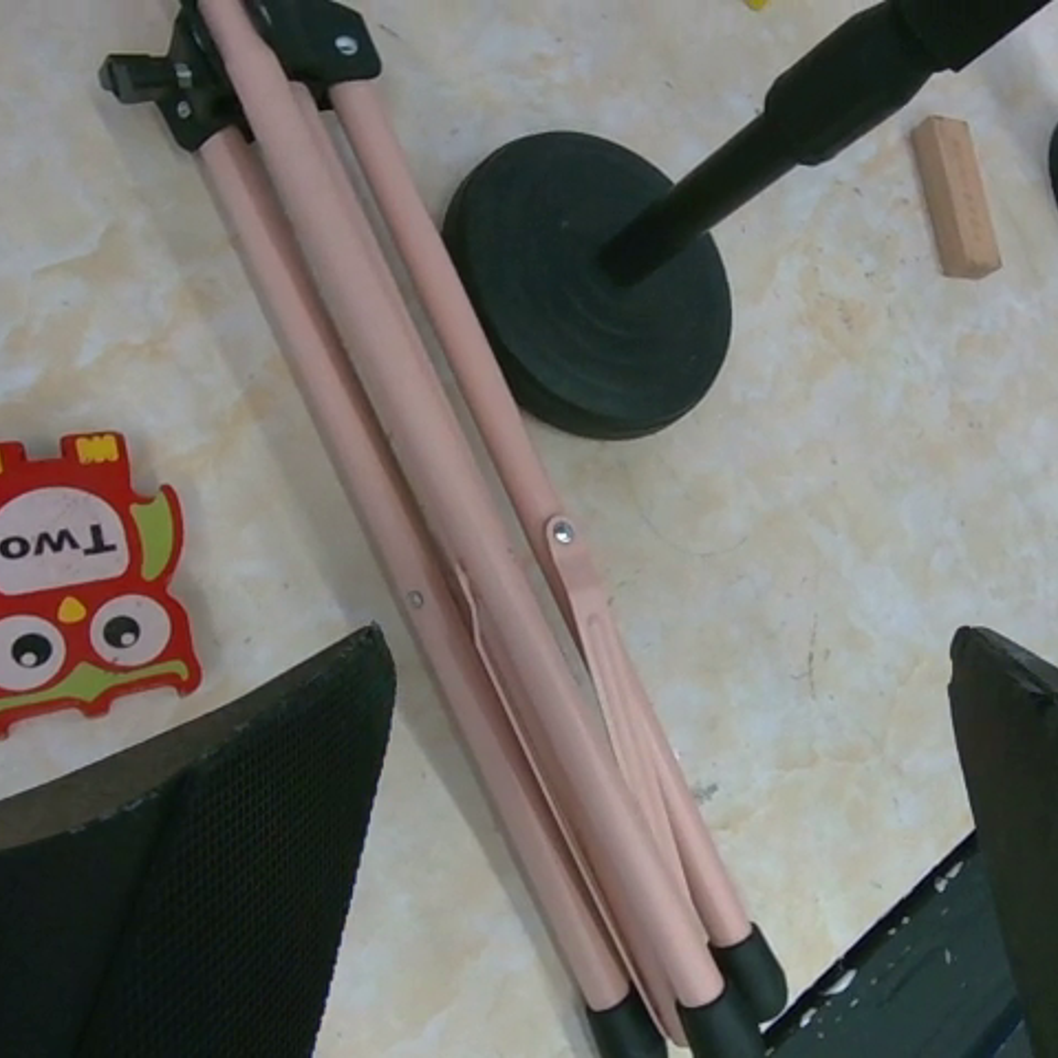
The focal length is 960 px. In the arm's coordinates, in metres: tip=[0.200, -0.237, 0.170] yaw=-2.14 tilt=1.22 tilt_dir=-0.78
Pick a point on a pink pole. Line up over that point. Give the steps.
Pink pole: pixel (433, 452)
Going straight down, the gripper lands at: (411, 732)
Offset right in the image ≈ -0.014 m, after correcting for the viewing angle (in raw pixels, the point is right of the landing spot)
Offset up in the image ≈ 0.067 m
Image right, in the arm's axes = (cos(yaw), sin(yaw)) = (cos(-2.14), sin(-2.14)) = (-0.539, -0.842)
Image up, in the arm's axes = (-sin(yaw), cos(yaw)) = (0.842, -0.539)
Move = offset right · image right + offset up · image up = -0.014 · (-0.539, -0.842) + 0.067 · (0.842, -0.539) = (0.064, -0.024) m
Goal = tip + move = (0.200, -0.237) + (0.064, -0.024) = (0.264, -0.261) m
Distance to move = √(0.064² + (-0.024)²) = 0.068 m
Already lined up (within 0.02 m)? 0.068 ≥ 0.02, so no
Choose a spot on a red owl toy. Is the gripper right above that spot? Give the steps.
Red owl toy: pixel (49, 563)
Going straight down, the gripper lands at: (411, 732)
Offset right in the image ≈ -0.097 m
Offset up in the image ≈ 0.034 m
Image right, in the arm's axes = (cos(yaw), sin(yaw)) = (cos(-2.14), sin(-2.14)) = (-0.539, -0.842)
Image up, in the arm's axes = (-sin(yaw), cos(yaw)) = (0.842, -0.539)
Move = offset right · image right + offset up · image up = -0.097 · (-0.539, -0.842) + 0.034 · (0.842, -0.539) = (0.081, 0.063) m
Goal = tip + move = (0.200, -0.237) + (0.081, 0.063) = (0.281, -0.174) m
Distance to move = √(0.081² + 0.063²) = 0.103 m
Lined up (within 0.02 m)? 0.103 ≥ 0.02, so no
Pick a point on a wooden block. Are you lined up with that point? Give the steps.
Wooden block: pixel (946, 148)
Going straight down, the gripper lands at: (411, 732)
Offset right in the image ≈ 0.220 m
Offset up in the image ≈ 0.276 m
Image right, in the arm's axes = (cos(yaw), sin(yaw)) = (cos(-2.14), sin(-2.14)) = (-0.539, -0.842)
Image up, in the arm's axes = (-sin(yaw), cos(yaw)) = (0.842, -0.539)
Move = offset right · image right + offset up · image up = 0.220 · (-0.539, -0.842) + 0.276 · (0.842, -0.539) = (0.114, -0.334) m
Goal = tip + move = (0.200, -0.237) + (0.114, -0.334) = (0.314, -0.571) m
Distance to move = √(0.114² + (-0.334)²) = 0.353 m
Lined up (within 0.02 m)? 0.353 ≥ 0.02, so no
